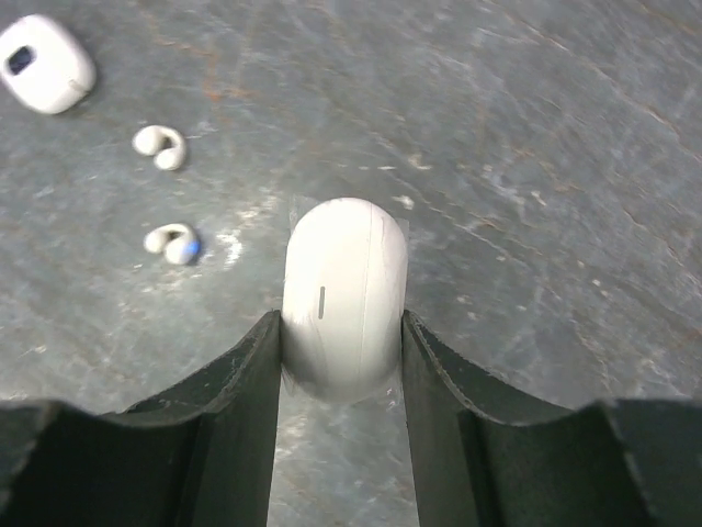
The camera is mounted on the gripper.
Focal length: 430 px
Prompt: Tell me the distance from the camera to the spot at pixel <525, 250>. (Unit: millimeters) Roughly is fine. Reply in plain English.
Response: The spot at pixel <525, 250> sits about 245 mm away.

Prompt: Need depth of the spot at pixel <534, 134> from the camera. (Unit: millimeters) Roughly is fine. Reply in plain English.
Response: Depth: 249 mm.

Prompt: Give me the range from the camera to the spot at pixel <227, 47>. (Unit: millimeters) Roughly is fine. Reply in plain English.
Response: About 261 mm.

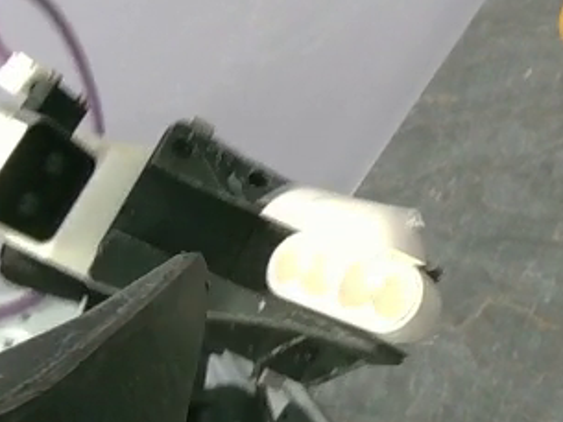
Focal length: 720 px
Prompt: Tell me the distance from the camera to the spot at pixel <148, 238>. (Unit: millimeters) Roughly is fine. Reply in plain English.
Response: The spot at pixel <148, 238> sits about 293 mm away.

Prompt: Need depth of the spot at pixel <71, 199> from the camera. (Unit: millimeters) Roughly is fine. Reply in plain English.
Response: Depth: 290 mm.

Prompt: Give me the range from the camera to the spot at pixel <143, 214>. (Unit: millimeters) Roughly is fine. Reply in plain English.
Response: About 292 mm.

